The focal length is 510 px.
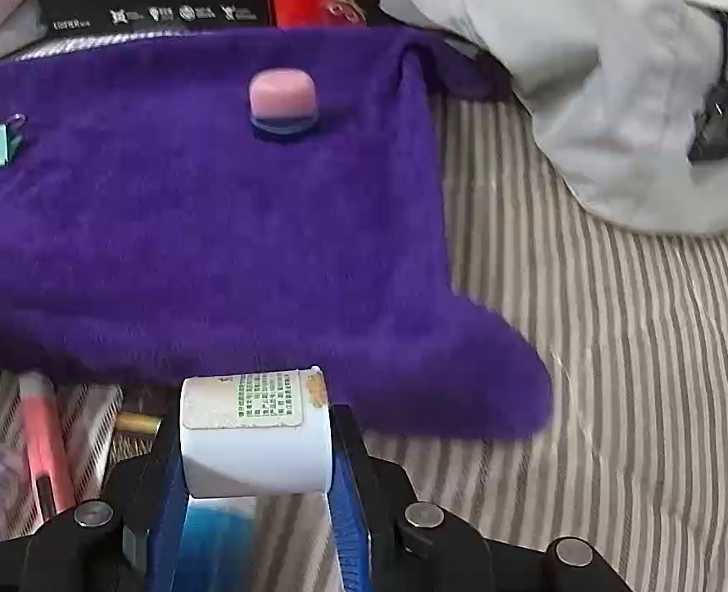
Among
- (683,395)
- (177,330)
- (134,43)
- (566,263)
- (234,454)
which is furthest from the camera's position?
(134,43)

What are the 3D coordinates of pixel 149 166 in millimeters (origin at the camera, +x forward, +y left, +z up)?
(246, 113, 70)

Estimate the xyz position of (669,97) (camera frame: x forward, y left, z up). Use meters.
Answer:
(0.171, -0.132, 0.080)

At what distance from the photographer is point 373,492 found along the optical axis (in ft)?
0.275

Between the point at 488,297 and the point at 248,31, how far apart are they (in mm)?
205

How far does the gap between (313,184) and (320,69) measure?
85 mm

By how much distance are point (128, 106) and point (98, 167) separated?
0.058m

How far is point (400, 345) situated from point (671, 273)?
17.0 cm

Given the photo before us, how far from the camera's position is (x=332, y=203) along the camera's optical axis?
235 mm

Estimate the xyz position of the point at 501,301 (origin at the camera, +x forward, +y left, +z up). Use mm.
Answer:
(214, -60, -3)

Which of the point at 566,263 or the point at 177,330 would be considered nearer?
the point at 177,330

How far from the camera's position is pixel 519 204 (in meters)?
0.247

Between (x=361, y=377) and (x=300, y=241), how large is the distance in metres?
0.085

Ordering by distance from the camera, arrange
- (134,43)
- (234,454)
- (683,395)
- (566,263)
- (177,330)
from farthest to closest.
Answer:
1. (134,43)
2. (566,263)
3. (683,395)
4. (177,330)
5. (234,454)

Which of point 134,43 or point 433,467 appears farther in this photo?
point 134,43

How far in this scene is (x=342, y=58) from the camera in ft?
0.885

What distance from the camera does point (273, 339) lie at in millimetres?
157

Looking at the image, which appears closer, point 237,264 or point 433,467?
point 433,467

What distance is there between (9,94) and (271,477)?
0.334 m

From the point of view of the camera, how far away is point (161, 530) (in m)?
0.070

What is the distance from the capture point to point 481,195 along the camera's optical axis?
0.814 feet

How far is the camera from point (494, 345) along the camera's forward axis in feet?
0.544

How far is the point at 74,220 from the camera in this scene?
0.737ft
